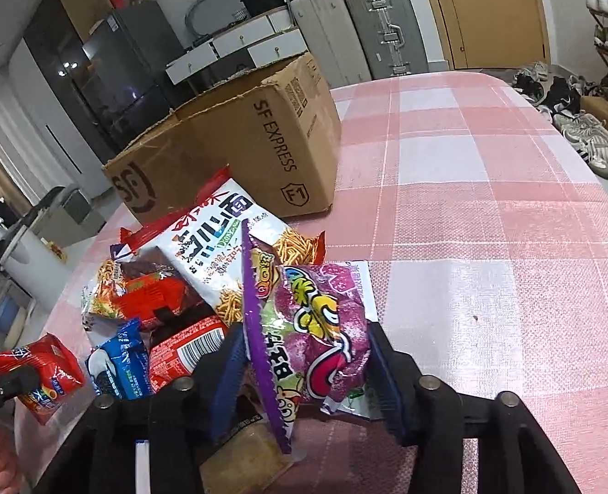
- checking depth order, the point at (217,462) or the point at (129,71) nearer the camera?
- Pretty sure it's the point at (217,462).
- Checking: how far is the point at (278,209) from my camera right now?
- Around 23.5 centimeters.
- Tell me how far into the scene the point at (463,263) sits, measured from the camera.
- Depth: 15.6 centimeters.
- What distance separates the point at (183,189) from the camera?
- Looks like 23.7 centimeters.
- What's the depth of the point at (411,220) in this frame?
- 19.7 centimeters from the camera.
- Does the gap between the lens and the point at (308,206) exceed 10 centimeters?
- Yep
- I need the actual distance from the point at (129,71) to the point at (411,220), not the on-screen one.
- Estimated: 268.4 centimeters.
